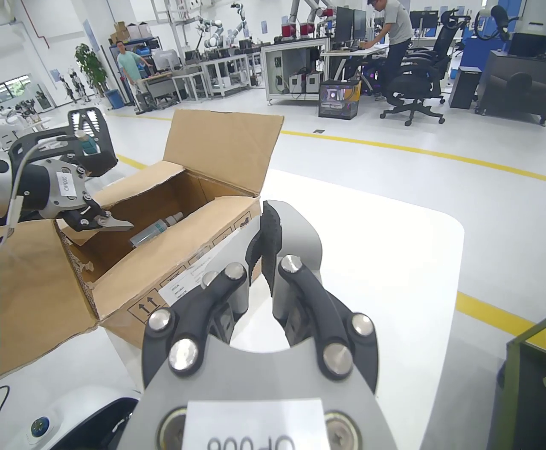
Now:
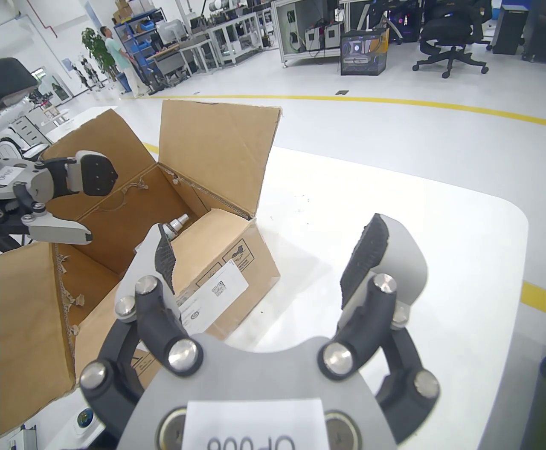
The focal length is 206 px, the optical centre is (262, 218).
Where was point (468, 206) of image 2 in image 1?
[414, 217]
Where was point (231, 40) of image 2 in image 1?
[222, 75]
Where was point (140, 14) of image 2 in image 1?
[137, 39]
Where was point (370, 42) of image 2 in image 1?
[345, 91]
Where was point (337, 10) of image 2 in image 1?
[318, 61]
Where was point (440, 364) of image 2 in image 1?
[394, 337]
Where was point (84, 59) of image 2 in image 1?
[74, 73]
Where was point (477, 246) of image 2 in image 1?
[421, 246]
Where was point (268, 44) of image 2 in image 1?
[256, 83]
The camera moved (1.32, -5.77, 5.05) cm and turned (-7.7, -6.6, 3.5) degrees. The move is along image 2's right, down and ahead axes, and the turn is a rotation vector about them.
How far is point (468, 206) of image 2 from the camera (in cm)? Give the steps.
Same point in image 1: (414, 217)
Lens distortion: too large to triangulate
Depth by eye: about 33.5 cm
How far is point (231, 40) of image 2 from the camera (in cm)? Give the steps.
Same point in image 1: (222, 75)
Lens distortion: too large to triangulate
Depth by eye: about 414.9 cm
